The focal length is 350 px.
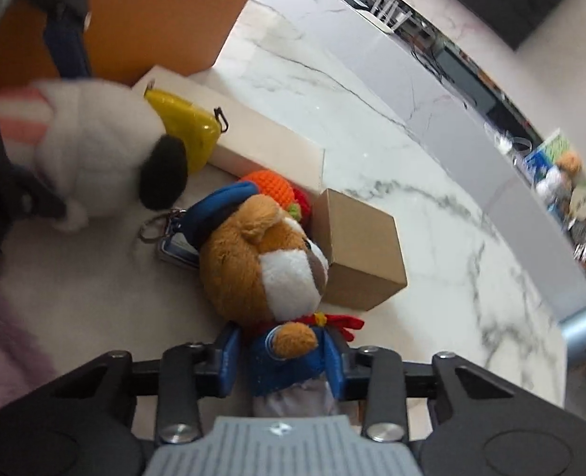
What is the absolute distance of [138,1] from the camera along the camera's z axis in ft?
0.527

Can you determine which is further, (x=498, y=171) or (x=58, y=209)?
(x=498, y=171)

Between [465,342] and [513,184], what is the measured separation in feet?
4.621

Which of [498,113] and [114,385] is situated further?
[498,113]

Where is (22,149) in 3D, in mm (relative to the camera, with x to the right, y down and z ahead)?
(-97, -33, 96)

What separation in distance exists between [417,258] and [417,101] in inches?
56.78

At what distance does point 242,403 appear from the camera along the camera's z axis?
15.9cm

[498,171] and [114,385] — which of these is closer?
[114,385]

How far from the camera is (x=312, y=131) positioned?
1.133 ft

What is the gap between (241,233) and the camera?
149 millimetres

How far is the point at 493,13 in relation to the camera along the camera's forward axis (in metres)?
1.208

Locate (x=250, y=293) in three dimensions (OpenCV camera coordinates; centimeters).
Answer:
(-1.7, 2.2, 14.1)

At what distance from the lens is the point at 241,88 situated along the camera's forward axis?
0.329m

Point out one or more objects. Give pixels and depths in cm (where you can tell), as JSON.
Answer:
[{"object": "bear plush", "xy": [266, 269], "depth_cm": 14.3}, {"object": "keyring", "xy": [157, 225]}, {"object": "crochet orange", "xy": [273, 182], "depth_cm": 20.9}]

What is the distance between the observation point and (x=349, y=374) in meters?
0.087

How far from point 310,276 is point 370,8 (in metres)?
2.002

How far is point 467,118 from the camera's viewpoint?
4.559 feet

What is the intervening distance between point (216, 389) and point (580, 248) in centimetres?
185.4
